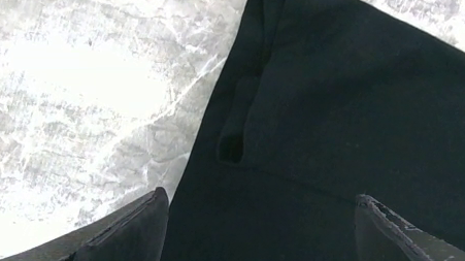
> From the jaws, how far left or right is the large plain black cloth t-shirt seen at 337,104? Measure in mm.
47 to the right
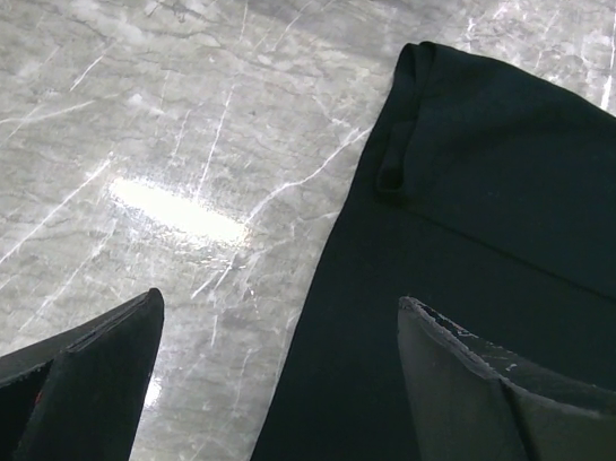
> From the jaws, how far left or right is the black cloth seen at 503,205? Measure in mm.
159 to the right
